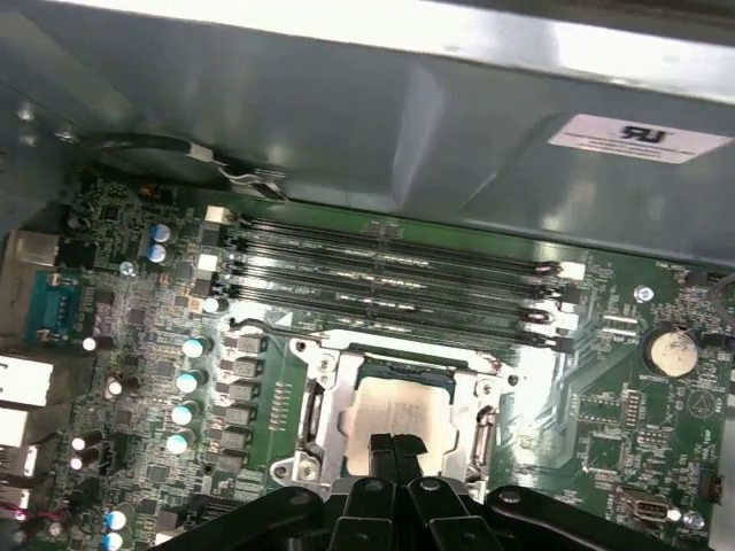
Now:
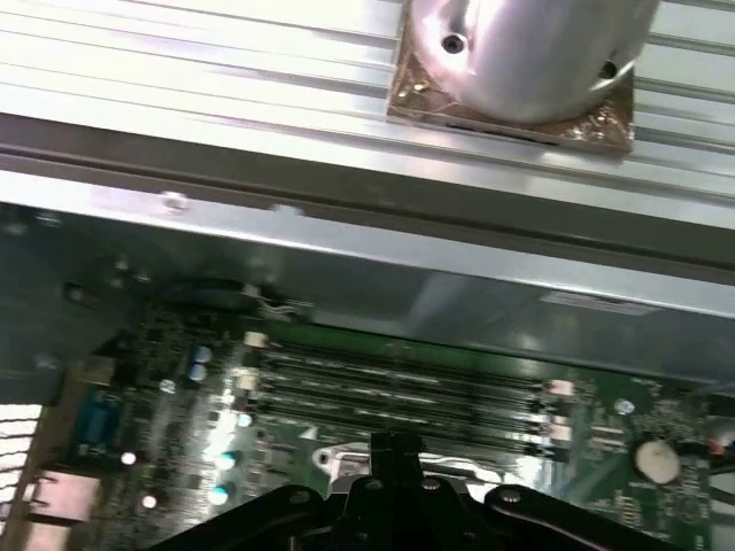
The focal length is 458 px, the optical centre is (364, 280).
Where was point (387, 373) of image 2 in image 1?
[372, 254]
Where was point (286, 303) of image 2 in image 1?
[250, 172]
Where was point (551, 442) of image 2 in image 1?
[555, 331]
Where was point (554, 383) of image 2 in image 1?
[563, 267]
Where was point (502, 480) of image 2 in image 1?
[496, 372]
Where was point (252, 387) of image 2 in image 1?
[217, 268]
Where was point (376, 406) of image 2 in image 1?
[358, 291]
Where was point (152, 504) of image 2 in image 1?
[118, 390]
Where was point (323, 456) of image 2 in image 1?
[300, 344]
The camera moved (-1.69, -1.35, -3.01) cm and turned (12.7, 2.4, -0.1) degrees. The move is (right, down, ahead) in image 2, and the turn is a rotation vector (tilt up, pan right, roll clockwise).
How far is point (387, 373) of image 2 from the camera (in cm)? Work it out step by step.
Match in image 1: (372, 254)
Lens distortion: small
With the camera's turn undone = (372, 254) rotated by (-12.7, -2.4, 0.1) degrees = (353, 356)
Shift in x = 353 − 387 = -34 px
Pixels from centre = 353 − 364 = -11 px
Depth = (focal length × move right − pixels from centre × move ahead) ÷ shift = (458 × (-1.69) − (-11) × (-3.01)) ÷ (-34) = (-774.02 − 33.11) ÷ (-34) = -807.13 ÷ (-34) = 23.7 cm
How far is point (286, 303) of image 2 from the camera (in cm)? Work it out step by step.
Match in image 1: (250, 172)
Lens distortion: small
With the camera's turn undone = (250, 172) rotated by (-12.7, -2.4, 0.1) degrees = (233, 275)
Shift in x = 233 − 286 = -53 px
Pixels from centre = 233 − 364 = -131 px
Depth = (focal length × move right − pixels from centre × move ahead) ÷ shift = (458 × (-1.69) − (-131) × (-3.01)) ÷ (-53) = (-774.02 − 394.31) ÷ (-53) = -1168.33 ÷ (-53) = 22.0 cm
